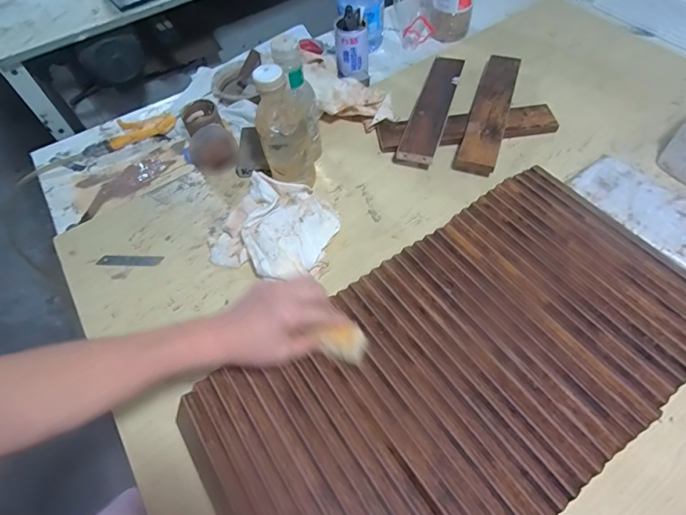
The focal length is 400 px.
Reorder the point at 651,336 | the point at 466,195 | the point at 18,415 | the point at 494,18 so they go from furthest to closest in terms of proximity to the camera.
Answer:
the point at 494,18
the point at 466,195
the point at 651,336
the point at 18,415

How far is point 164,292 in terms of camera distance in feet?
1.928

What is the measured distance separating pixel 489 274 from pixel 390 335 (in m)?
0.154

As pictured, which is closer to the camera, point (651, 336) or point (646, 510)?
point (646, 510)

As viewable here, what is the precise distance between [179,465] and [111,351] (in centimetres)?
19.4

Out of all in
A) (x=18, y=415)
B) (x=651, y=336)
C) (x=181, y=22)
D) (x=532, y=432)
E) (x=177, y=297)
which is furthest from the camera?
(x=181, y=22)

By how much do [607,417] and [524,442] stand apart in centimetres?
9.5

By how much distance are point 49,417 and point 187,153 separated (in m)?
0.528

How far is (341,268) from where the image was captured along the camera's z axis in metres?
0.591

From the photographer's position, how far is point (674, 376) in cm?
43.6

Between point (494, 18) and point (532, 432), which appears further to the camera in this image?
point (494, 18)

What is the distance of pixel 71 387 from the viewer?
1.087 feet

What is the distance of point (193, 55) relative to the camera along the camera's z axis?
4.936 ft

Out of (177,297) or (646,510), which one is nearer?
(646,510)

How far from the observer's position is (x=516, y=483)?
0.392 meters

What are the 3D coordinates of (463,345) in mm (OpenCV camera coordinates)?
(139, 101, 464)

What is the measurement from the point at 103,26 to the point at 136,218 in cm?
68.0

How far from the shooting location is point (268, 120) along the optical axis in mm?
551

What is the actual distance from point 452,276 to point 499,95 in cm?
41.3

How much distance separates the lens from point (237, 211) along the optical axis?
62.0 centimetres

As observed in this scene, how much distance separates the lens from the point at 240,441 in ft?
1.382

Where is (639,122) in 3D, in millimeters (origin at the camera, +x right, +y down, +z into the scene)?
(524, -238, 712)

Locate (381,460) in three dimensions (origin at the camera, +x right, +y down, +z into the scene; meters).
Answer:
(0.039, 0.203, 0.404)
